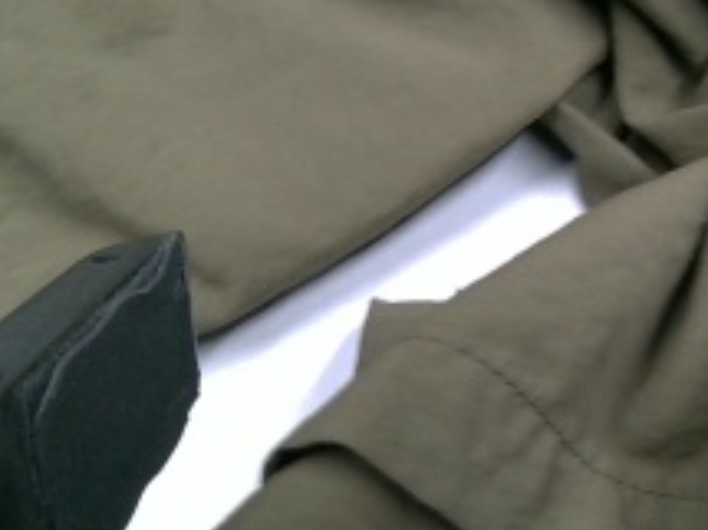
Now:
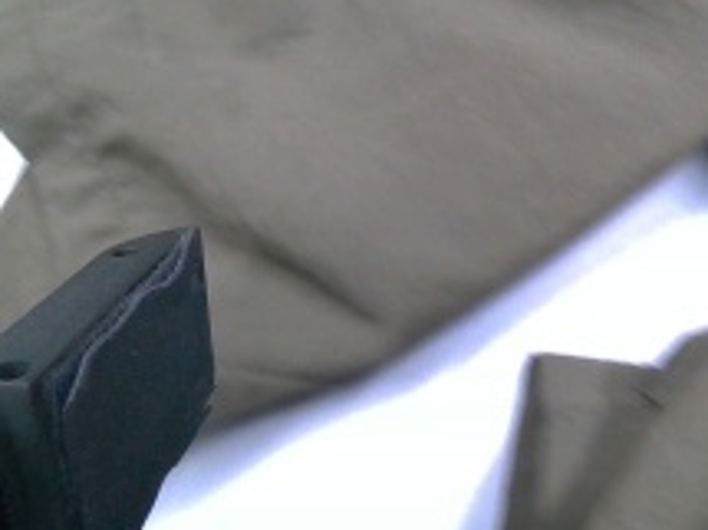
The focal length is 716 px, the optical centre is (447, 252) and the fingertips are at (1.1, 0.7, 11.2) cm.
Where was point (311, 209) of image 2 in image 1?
[160, 186]
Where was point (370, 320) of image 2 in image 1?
[216, 284]
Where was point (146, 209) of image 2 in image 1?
[1, 190]
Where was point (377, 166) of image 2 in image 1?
[226, 148]
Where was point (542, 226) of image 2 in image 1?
[375, 199]
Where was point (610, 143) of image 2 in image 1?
[438, 126]
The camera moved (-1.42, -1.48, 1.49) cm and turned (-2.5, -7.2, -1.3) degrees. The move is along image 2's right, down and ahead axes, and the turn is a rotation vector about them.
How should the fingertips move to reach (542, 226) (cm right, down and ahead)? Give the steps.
Same point in image 1: (375, 199)
Lens distortion: small
Corrected for the turn = (375, 199) rotated by (2.5, 7.2, 1.3) degrees = (467, 167)
Disparity in x = 467 - 542 = -75 px
Pixels from centre = 467 - 447 = 20 px
Depth = (focal length * move right - pixels from centre * move ahead) / disparity = (716 * (-1.42) - 20 * 1.49) / (-75) = (-1016.72 - 29.8) / (-75) = -1046.52 / (-75) = 14.0 cm
Right of the camera = (x - centre x) * depth / focal length = (542 - 447) * 14.0 / 716 = 1.9 cm
Down from the camera = (y - centre y) * depth / focal length = (226 - 252) * 14.0 / 716 = -0.5 cm
Offset = (right, down, depth) - fingertips = (1.9, -0.5, 14.0) - (1.1, 0.7, 11.2) = (0.8, -1.2, 2.8) cm
Would the fingertips close on that exact spot? no
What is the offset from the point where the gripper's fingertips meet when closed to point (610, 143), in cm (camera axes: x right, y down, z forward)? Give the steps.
Same point in image 1: (438, 126)
Lens distortion: small
Corrected for the turn = (438, 126) rotated by (2.5, 7.2, 1.3) degrees = (532, 93)
Disparity in x = 532 - 610 = -78 px
Pixels from centre = 532 - 447 = 85 px
Depth = (focal length * move right - pixels from centre * move ahead) / disparity = (716 * (-1.42) - 85 * 1.49) / (-78) = (-1016.72 - 126.65) / (-78) = -1143.37 / (-78) = 14.7 cm
Right of the camera = (x - centre x) * depth / focal length = (610 - 447) * 14.7 / 716 = 3.3 cm
Down from the camera = (y - centre y) * depth / focal length = (143 - 252) * 14.7 / 716 = -2.2 cm
Offset = (right, down, depth) - fingertips = (3.3, -2.2, 14.7) - (1.1, 0.7, 11.2) = (2.2, -2.9, 3.5) cm
Would the fingertips close on that exact spot? no
